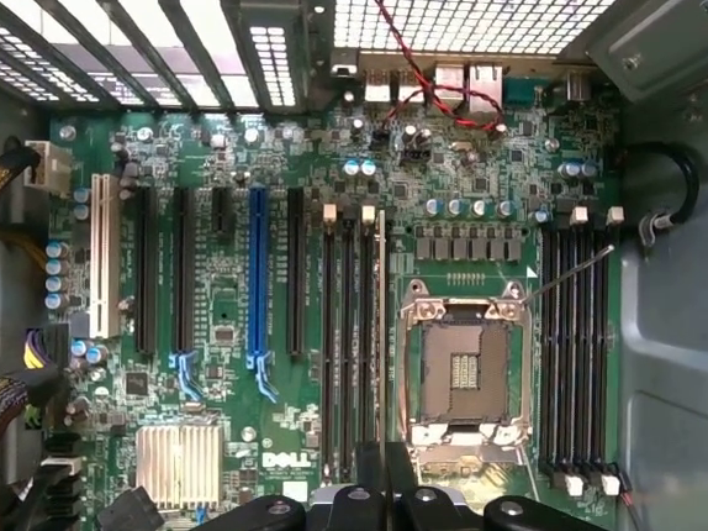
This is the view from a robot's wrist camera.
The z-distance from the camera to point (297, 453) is 27 cm.
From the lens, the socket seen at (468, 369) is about 27 cm away.
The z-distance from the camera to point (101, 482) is 26 cm.
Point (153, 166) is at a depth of 27 cm.
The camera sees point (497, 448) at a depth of 27 cm.
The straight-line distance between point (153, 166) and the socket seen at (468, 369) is 21 cm.
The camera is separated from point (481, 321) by 27 cm.
